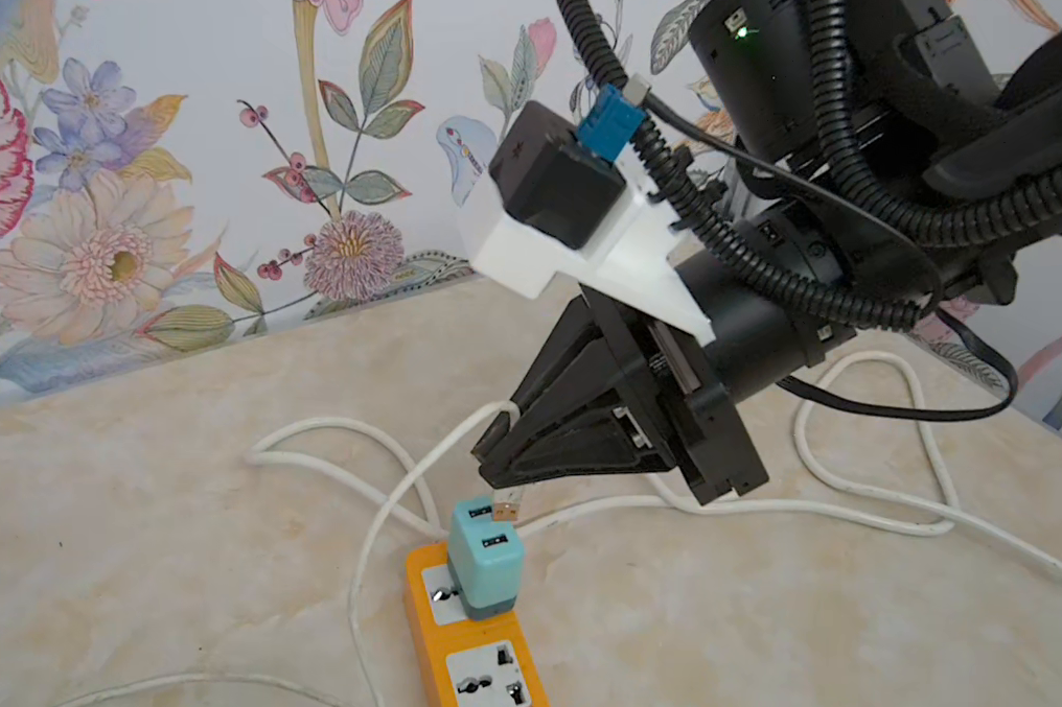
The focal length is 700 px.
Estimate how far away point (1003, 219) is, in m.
0.197
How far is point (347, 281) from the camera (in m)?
0.620
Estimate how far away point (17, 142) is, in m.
0.432
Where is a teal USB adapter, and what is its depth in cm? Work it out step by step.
Location: (483, 565)
Endpoints: (469, 501), (504, 613)
Size in the image = √((504 − 469)² + (613 − 501)²) = 117 px
True size ≈ 5.5 cm
Distance from the camera = focal length × true size / size in the image = 700 × 5.5 / 117 = 32.9 cm
